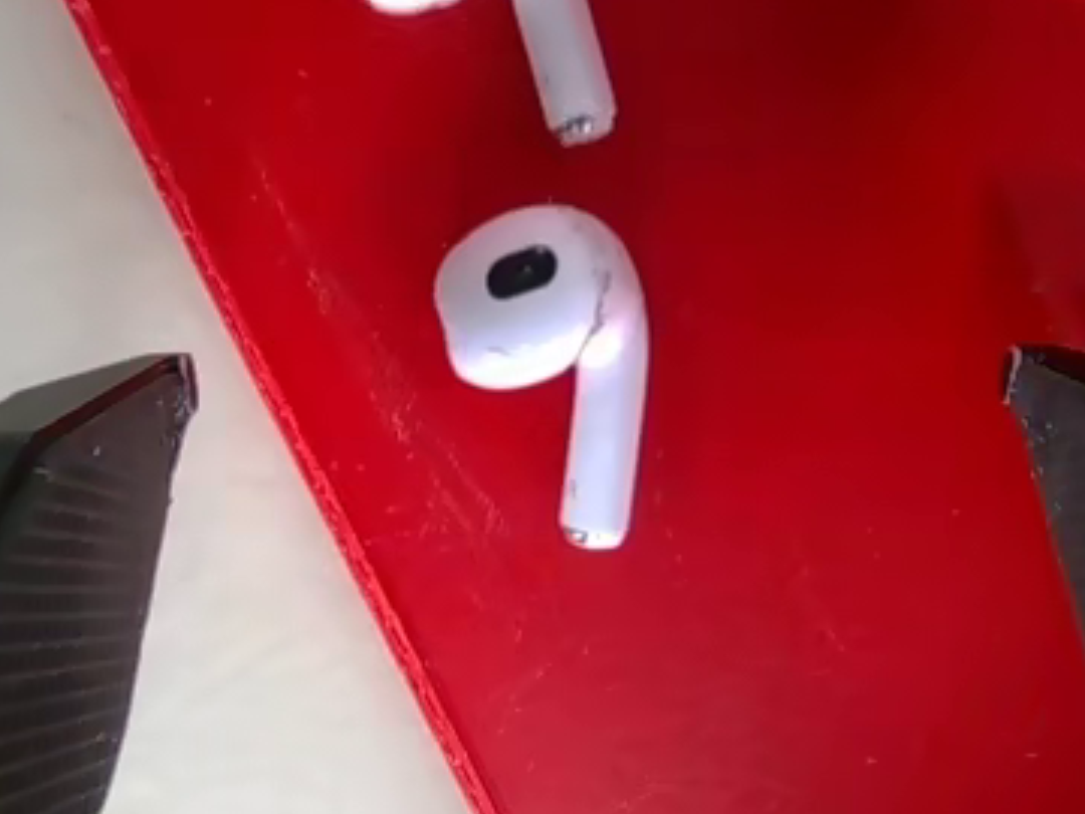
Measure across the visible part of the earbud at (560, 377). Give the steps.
Real size ≈ 3.4 cm
Edges: (515, 211), (608, 548)
Size in pixels = √((608 − 515)² + (548 − 211)²) = 350 px
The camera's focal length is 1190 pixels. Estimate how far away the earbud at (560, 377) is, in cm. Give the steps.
Depth = focal length × real size / size in pixels = 1190 × 3.4 / 350 = 11.6 cm
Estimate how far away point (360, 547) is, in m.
0.122
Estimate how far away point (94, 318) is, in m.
0.116
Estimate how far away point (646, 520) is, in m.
0.122
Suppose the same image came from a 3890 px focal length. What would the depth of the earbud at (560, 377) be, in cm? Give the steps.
Depth = focal length × real size / size in pixels = 3890 × 3.4 / 350 = 37.8 cm
